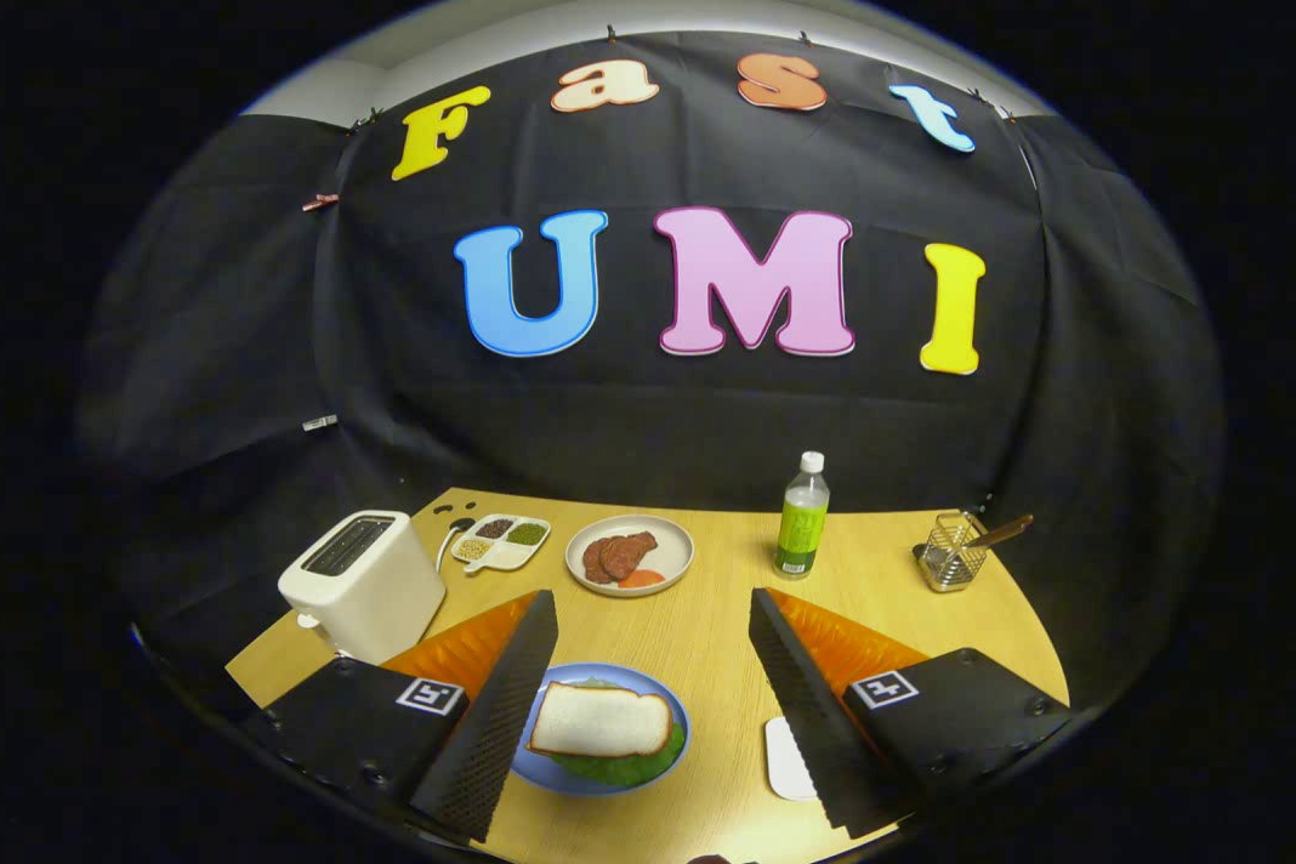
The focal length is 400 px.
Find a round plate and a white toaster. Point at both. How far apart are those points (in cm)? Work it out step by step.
Round plate: at (670, 558), depth ≈ 60.5 cm
White toaster: at (362, 586), depth ≈ 31.6 cm
Difference across the image ≈ 34.2 cm
Depth difference = 60.5 - 31.6 = 28.9 cm
Distance = sqrt(difference across the image^2 + depth difference^2) = sqrt(34.2^2 + 28.9^2) = 44.8 cm
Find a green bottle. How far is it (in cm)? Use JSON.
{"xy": [805, 510], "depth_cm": 48.5}
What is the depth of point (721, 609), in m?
0.491
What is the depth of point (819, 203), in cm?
54.6
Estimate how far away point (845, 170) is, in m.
0.507
